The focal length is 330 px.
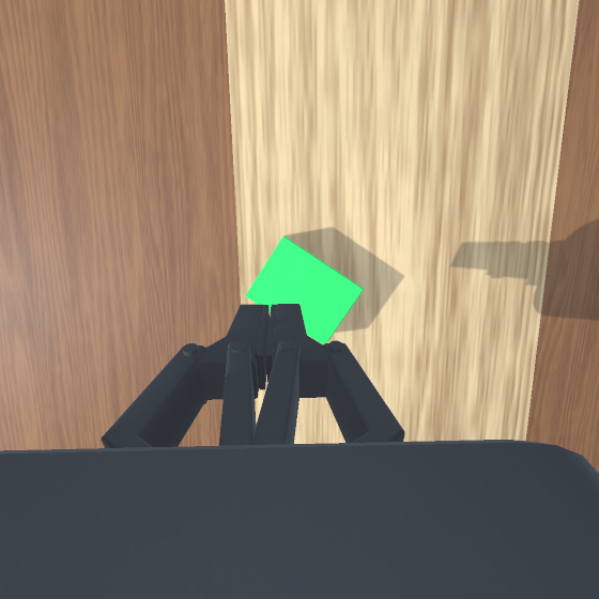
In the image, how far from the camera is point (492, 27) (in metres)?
0.21

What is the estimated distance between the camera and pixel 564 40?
21.1cm

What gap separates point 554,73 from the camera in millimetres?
214

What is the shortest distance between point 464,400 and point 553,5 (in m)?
0.27

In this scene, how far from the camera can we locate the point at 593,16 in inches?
8.23

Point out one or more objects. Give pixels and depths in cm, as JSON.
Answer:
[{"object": "box", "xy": [306, 289], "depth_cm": 20.7}]

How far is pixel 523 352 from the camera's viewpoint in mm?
249

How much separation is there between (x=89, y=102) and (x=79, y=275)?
0.11 m

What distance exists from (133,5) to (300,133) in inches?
4.77

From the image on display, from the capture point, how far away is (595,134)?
0.730ft

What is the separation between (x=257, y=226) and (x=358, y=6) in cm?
14.6

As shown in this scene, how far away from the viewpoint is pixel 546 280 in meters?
0.24

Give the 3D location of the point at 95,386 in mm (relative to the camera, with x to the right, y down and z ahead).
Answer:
(-148, 63, 241)

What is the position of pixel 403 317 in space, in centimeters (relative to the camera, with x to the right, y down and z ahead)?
(7.5, 1.3, 24.0)

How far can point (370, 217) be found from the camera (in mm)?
226
